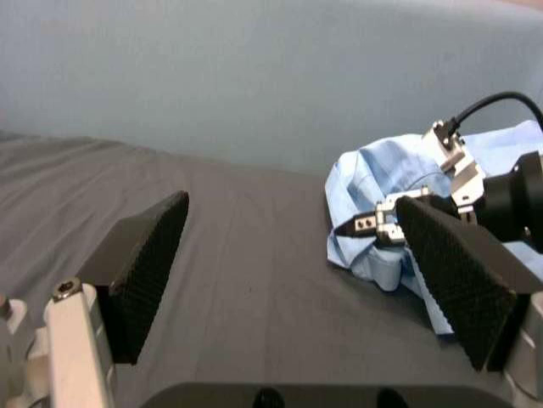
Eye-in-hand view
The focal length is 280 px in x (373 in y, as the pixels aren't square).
Estimate, in the real 3D scene, the distance from pixel (x=249, y=201) to pixel (x=134, y=206). Answer in inches. Round it. 8 in
From where this photo was taken, how far away is pixel (x=164, y=167)? Answer in inches. Round it. 23 in
How much is the distance from pixel (x=380, y=163) to pixel (x=265, y=57)? Answer in inches. Round it. 15 in
camera to pixel (x=380, y=163) distance pls
Answer in inches. Round it. 17 in
I'd like to know which is nearer the camera: pixel (x=480, y=327) or pixel (x=134, y=206). Pixel (x=480, y=327)
Are the camera and pixel (x=117, y=350) less than 7 in apart? True or false? True
What's the as-the-crow-flies distance from pixel (x=164, y=167) to pixel (x=117, y=350)? Answer in inches. Round it. 22 in
